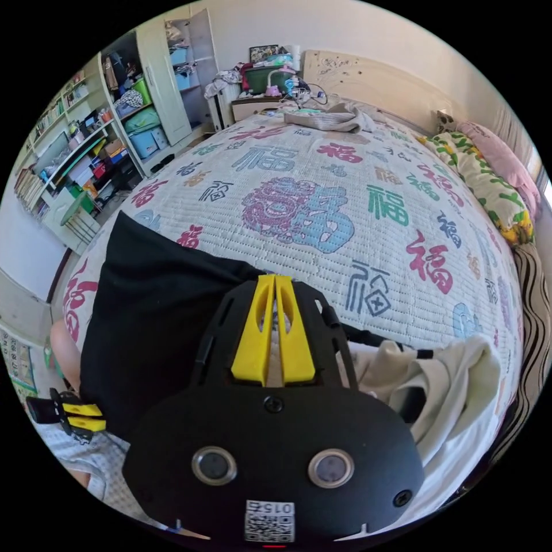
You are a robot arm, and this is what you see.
Question: Depth reading at the point at 278,255? (in cm)
Answer: From where the picture was taken, the point at 278,255 is about 26.6 centimeters away.

Question: What's the camera's distance to the point at 295,334? (in cm)
Answer: The distance from the camera to the point at 295,334 comes out to 7.4 centimeters.

Question: What depth does the camera see the point at 380,380 at? (in cm)
Answer: The z-distance from the camera to the point at 380,380 is 10.3 centimeters.

Question: distance camera the point at 333,246
(in cm)
Answer: The depth of the point at 333,246 is 26.1 centimeters.

Question: Distance of the point at 371,371 from camera < 20 centimeters? True or false?
Answer: true

Question: What's the distance from my viewpoint to the point at 399,163? (in cm)
Answer: The estimated depth of the point at 399,163 from the camera is 39.7 centimeters.

Question: If I'm looking through this camera, how far away is the point at 391,172? (in cm)
Answer: The point at 391,172 is at a depth of 35.8 centimeters.

